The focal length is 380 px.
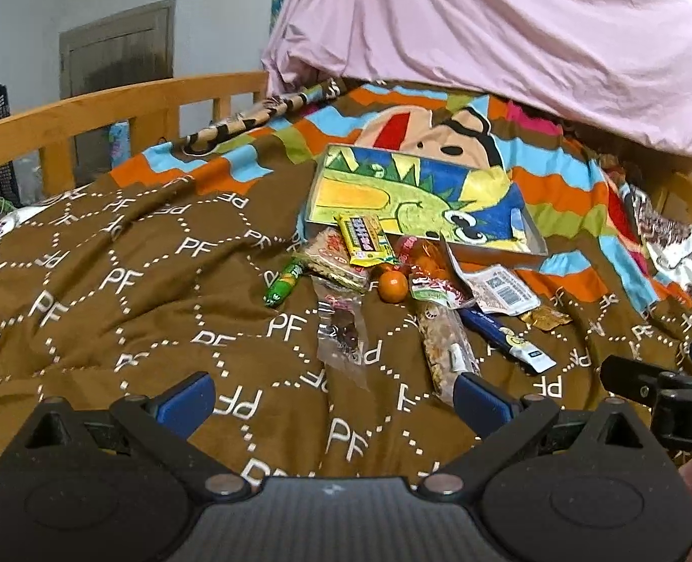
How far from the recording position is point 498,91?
29.89 inches

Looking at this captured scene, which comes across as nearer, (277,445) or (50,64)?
(277,445)

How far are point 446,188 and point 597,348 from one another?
404 millimetres

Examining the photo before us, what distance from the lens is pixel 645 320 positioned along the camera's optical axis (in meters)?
0.385

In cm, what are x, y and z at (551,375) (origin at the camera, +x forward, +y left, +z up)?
(30.2, -19.0, -8.6)

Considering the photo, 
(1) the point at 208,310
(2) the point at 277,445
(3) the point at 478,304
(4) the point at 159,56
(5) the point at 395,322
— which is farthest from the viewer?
(4) the point at 159,56

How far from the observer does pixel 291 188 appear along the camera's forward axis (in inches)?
19.43

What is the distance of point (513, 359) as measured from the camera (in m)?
0.328

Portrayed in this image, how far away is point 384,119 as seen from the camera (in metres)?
0.713

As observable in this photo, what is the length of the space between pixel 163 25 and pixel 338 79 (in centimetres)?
95.5

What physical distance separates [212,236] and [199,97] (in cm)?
46.3

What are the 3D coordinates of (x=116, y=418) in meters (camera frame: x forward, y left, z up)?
(0.076, 0.057, -0.034)

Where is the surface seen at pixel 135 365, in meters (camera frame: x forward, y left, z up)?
(0.237, 0.153, -0.061)

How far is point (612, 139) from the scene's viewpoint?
736 mm

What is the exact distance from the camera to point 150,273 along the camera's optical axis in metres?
0.298

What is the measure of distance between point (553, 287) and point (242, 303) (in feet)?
1.238

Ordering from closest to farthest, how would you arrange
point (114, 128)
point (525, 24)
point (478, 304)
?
point (478, 304), point (525, 24), point (114, 128)

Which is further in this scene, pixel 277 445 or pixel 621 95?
pixel 621 95

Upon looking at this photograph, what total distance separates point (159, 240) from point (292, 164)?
1.057 feet

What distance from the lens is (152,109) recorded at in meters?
0.527

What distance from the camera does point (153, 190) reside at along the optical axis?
37.7cm

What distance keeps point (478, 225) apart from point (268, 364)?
1.405 ft

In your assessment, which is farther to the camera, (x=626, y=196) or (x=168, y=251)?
(x=626, y=196)
